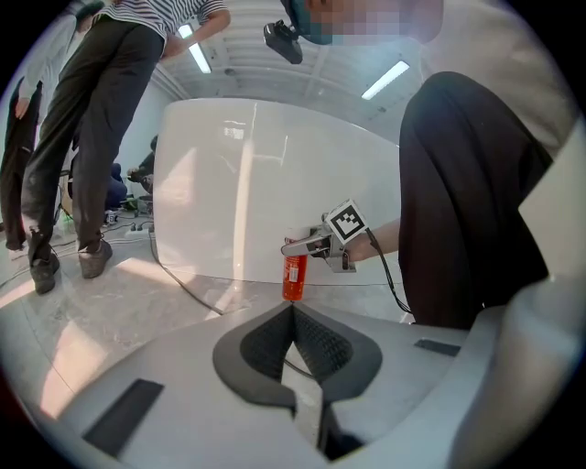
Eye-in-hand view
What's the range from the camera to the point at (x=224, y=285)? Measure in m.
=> approximately 0.412m
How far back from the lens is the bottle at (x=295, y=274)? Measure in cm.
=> approximately 34.1cm
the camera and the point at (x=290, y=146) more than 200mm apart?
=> yep
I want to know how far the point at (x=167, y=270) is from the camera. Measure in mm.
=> approximately 388mm
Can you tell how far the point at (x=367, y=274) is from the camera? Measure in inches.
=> approximately 21.4in
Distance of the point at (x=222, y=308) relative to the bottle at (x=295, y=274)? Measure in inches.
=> approximately 8.8in
